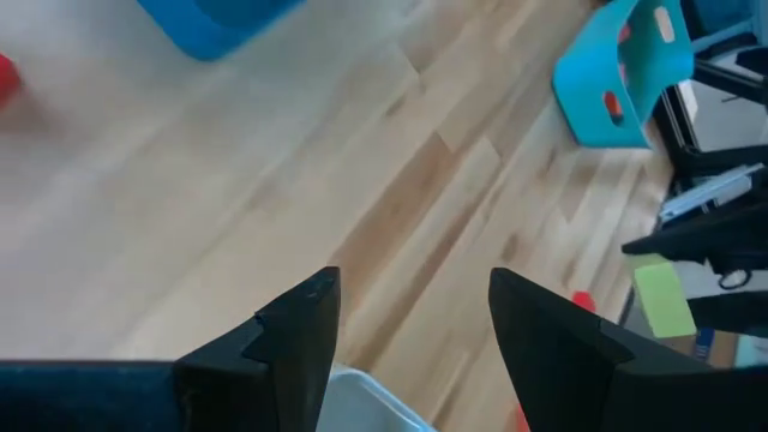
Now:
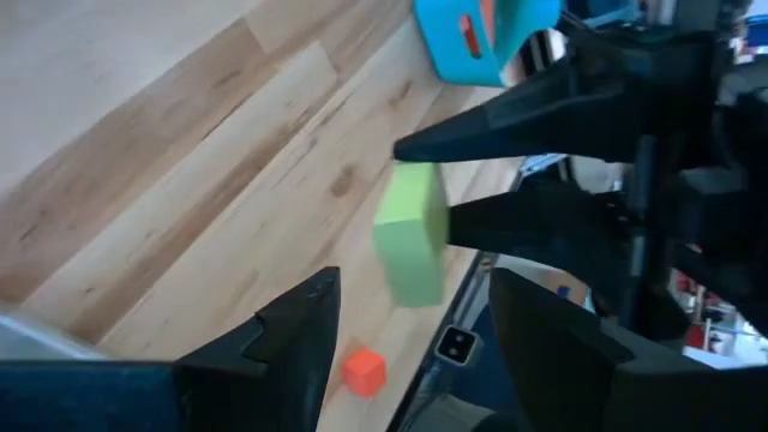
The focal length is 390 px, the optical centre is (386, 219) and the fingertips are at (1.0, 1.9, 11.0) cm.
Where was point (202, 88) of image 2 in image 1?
[413, 190]
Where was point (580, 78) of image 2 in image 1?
out of view
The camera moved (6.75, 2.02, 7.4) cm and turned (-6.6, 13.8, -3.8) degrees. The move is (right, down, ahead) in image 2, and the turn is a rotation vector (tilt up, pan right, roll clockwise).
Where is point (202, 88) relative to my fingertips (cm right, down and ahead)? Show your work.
In image 1: (413, 190)
Lens distortion: small
Without the rotation = (413, 190) rotated by (6.6, -13.8, 3.8) degrees = (321, 142)
Shift in x = 321 - 202 = 119 px
Pixels from centre = 321 - 386 = -65 px
Depth = (focal length * move right - pixels from centre * move ahead) / shift = (390 * 6.75 - (-65) * 7.4) / 119 = (2632.5 - (-481)) / 119 = 3113.5 / 119 = 26.2 cm
Right of the camera ~ -12.5 cm
Down from the camera ~ -8.9 cm
Offset = (right, down, depth) - fingertips = (-12.5, -8.9, 26.2) - (1.0, 1.9, 11.0) = (-13.5, -10.8, 15.2) cm
Would the fingertips close on that exact spot? no
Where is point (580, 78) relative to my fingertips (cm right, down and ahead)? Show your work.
In image 1: out of view, so can't triangulate
Estimated depth ~ 13.9 cm
Right of the camera = (x - centre x) * depth / focal length = (580 - 386) * 13.9 / 390 = 6.9 cm
Down from the camera = (y - centre y) * depth / focal length = (78 - 219) * 13.9 / 390 = -5.0 cm
Offset = (right, down, depth) - fingertips = (6.9, -5.0, 13.9) - (1.0, 1.9, 11.0) = (5.9, -6.9, 2.9) cm
Would the fingertips close on that exact spot? no
